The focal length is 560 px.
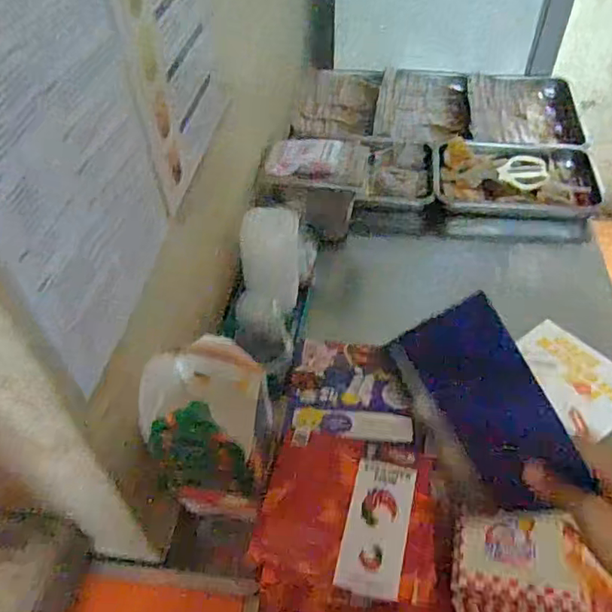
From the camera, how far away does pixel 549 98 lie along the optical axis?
4.338ft

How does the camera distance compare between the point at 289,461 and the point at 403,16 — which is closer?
the point at 289,461

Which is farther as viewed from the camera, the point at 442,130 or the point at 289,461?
the point at 442,130

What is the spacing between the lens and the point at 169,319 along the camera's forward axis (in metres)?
0.591

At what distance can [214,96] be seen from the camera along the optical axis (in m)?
0.683

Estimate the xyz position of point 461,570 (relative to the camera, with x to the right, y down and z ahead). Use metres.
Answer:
(0.161, 0.275, 0.578)

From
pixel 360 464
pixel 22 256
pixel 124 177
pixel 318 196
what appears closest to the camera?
pixel 22 256

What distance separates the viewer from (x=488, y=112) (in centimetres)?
125.7

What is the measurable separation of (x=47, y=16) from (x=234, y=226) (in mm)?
451

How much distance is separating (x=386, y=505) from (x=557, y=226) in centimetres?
69.4

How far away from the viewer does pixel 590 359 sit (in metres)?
0.808

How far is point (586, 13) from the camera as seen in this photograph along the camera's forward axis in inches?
72.86

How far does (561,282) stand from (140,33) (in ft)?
2.986

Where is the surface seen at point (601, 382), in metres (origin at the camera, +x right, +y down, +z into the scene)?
(0.412, 0.107, 0.780)

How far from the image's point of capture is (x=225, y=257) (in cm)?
75.8

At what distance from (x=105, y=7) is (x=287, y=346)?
49.8 centimetres

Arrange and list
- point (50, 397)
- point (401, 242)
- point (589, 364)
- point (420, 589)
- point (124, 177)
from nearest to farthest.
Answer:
1. point (50, 397)
2. point (124, 177)
3. point (420, 589)
4. point (589, 364)
5. point (401, 242)

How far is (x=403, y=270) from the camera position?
111.4 cm

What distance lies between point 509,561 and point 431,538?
80mm

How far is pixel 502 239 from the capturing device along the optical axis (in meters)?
1.088

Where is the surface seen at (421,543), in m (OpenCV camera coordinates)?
(0.122, 0.250, 0.588)

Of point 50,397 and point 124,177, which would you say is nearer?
point 50,397

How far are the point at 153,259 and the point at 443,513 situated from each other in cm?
40.5
